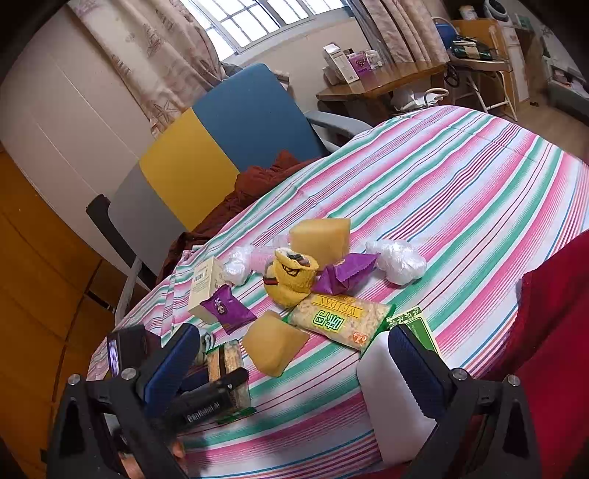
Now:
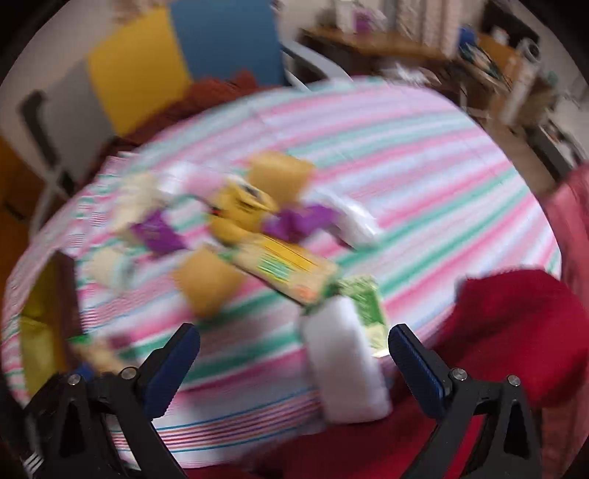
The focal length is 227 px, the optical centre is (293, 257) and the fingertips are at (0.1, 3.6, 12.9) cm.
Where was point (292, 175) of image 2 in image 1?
[326, 233]
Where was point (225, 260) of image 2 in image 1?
[285, 322]
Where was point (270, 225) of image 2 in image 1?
[317, 283]
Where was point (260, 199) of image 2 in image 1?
[302, 261]
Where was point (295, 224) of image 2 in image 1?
[337, 277]
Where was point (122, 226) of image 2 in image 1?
[197, 306]
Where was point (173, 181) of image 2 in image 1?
[239, 263]
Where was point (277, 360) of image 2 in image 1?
[337, 405]
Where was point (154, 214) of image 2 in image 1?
[224, 293]
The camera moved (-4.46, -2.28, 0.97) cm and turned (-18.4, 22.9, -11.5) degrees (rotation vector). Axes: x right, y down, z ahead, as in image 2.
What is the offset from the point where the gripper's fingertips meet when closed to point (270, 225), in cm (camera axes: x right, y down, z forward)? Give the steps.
Same point in image 1: (317, 283)
Lens distortion: small
Corrected for the turn = (317, 283) rotated by (18.4, -22.9, 11.5) degrees = (225, 203)
Parallax in x = 225 − 270 = -45 px
Pixels from centre = 225 − 293 = -68 px
Depth = (focal length × move right − pixels from centre × move ahead) / parallax = (227 × (-4.46) − (-68) × 0.97) / (-45) = (-1012.42 − (-65.96)) / (-45) = -946.46 / (-45) = 21.0 cm
Right of the camera = (x − centre x) × depth / focal length = (270 − 293) × 21.0 / 227 = -2.1 cm
Down from the camera = (y − centre y) × depth / focal length = (225 − 257) × 21.0 / 227 = -3.0 cm
From the fingertips = (right, down, depth) − fingertips = (-2.1, -3.0, 21.0) − (0.1, 3.6, 12.9) = (-2.2, -6.6, 8.1) cm
Between the fingers? no
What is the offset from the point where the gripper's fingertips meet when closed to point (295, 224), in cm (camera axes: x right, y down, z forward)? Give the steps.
Same point in image 1: (337, 277)
Lens distortion: small
Corrected for the turn = (337, 277) rotated by (18.4, -22.9, 11.5) degrees = (247, 202)
Parallax in x = 247 − 295 = -48 px
Pixels from centre = 247 − 293 = -46 px
Depth = (focal length × move right − pixels from centre × move ahead) / parallax = (227 × (-4.46) − (-46) × 0.97) / (-48) = (-1012.42 − (-44.62)) / (-48) = -967.8 / (-48) = 20.2 cm
Right of the camera = (x − centre x) × depth / focal length = (295 − 293) × 20.2 / 227 = 0.2 cm
Down from the camera = (y − centre y) × depth / focal length = (224 − 257) × 20.2 / 227 = -2.9 cm
From the fingertips = (right, down, depth) − fingertips = (0.2, -2.9, 20.2) − (0.1, 3.6, 12.9) = (0.1, -6.5, 7.3) cm
Between the fingers? no
